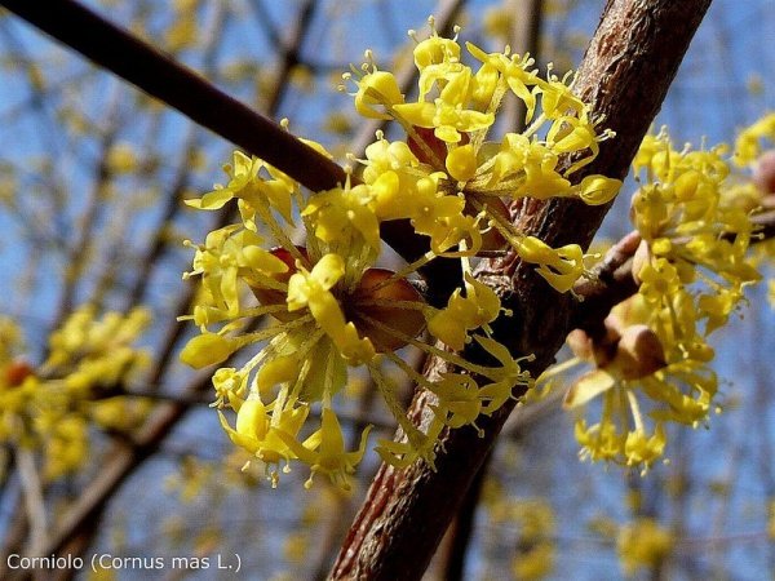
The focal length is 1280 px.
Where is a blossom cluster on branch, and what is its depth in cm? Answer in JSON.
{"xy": [348, 254], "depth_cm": 9.6}
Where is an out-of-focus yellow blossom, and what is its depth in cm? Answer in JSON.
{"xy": [642, 545], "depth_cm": 36.1}
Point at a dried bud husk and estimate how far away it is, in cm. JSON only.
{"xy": [384, 313], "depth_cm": 9.7}
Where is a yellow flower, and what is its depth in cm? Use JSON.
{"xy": [327, 451], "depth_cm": 9.5}
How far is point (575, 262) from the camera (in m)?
0.095
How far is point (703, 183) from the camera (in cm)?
11.5
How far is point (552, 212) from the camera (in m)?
0.103
